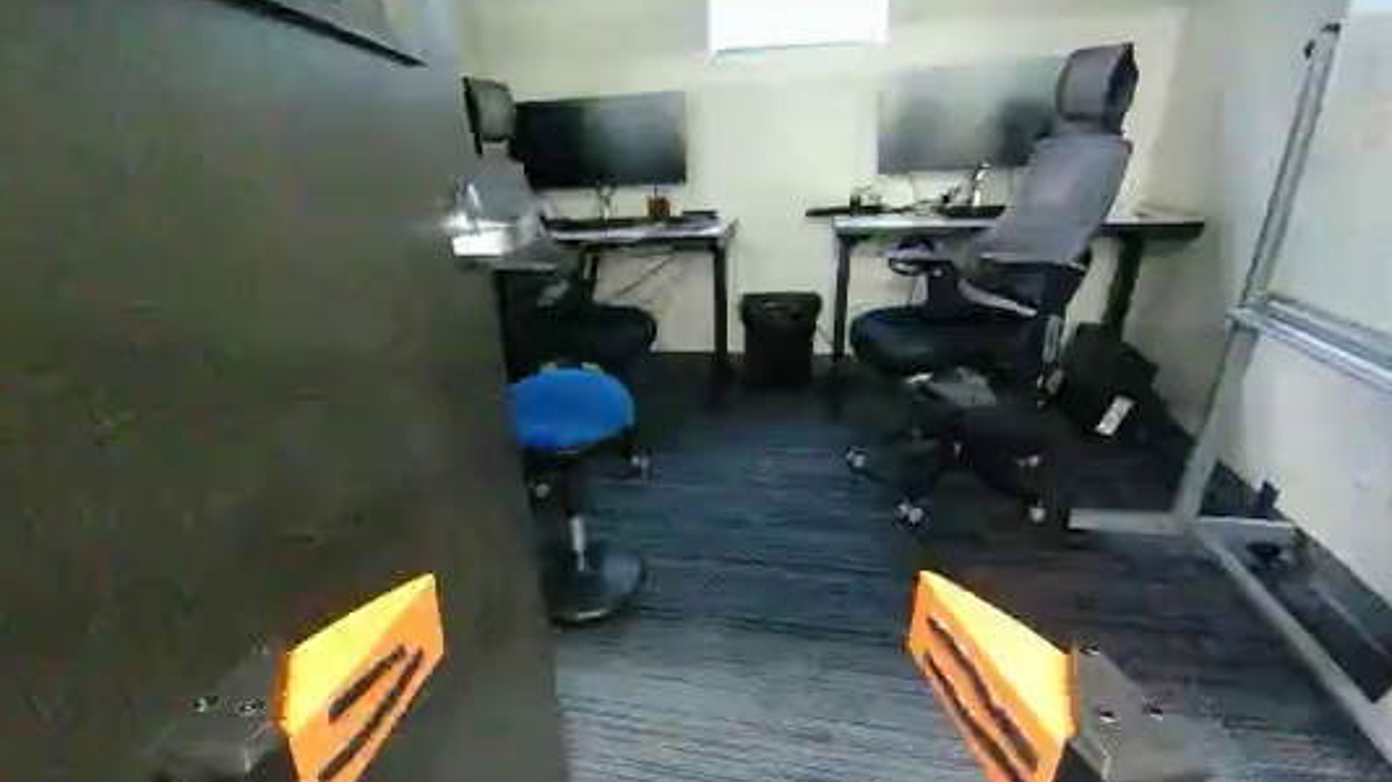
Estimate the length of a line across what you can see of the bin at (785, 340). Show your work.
Actual size: about 30.0 cm
Opposite edges: (746, 340), (812, 340)
Size in the image = 812 - 746 = 66 px
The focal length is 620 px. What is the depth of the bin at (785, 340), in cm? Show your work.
Depth = focal length * actual size / size in the image = 620 * 30.0 / 66 = 281.8 cm
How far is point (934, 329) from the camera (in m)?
1.844
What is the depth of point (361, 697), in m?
0.145
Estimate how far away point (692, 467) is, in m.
2.281
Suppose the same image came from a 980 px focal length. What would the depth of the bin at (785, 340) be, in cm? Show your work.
Depth = focal length * actual size / size in the image = 980 * 30.0 / 66 = 445.5 cm
